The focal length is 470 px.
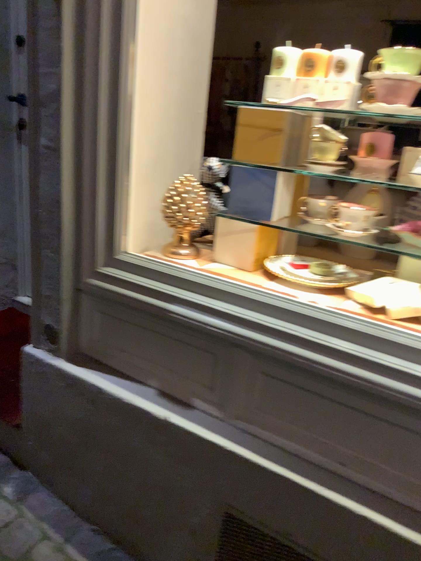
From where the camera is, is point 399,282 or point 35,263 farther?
point 35,263

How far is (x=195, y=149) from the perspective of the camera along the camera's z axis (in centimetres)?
162

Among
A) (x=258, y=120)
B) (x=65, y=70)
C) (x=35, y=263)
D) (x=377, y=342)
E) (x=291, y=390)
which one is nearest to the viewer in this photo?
(x=377, y=342)

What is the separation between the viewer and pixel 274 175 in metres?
1.28

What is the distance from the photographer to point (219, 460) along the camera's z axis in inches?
43.7

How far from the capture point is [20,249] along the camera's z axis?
2219 millimetres

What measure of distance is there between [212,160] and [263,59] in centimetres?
341

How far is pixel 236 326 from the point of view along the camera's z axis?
1086 mm

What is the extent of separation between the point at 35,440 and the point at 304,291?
101 cm

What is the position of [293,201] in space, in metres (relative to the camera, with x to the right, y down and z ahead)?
(0.25, -0.22, 1.38)

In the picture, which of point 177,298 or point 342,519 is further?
point 177,298

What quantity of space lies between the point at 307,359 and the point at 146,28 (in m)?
0.96

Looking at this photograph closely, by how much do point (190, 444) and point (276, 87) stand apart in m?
0.99

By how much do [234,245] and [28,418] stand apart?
0.88 meters

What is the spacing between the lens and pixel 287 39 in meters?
4.21

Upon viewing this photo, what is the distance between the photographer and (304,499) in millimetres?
1008

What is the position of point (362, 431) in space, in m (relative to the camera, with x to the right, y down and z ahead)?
(0.33, 0.34, 1.00)

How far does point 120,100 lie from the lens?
119 cm

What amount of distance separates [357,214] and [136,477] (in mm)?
944

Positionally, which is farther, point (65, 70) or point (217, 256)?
point (217, 256)

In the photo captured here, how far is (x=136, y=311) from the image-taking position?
126 centimetres

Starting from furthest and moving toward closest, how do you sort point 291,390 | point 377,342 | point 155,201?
point 155,201 → point 291,390 → point 377,342

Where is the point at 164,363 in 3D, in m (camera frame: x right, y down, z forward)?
(-0.12, 0.24, 1.26)
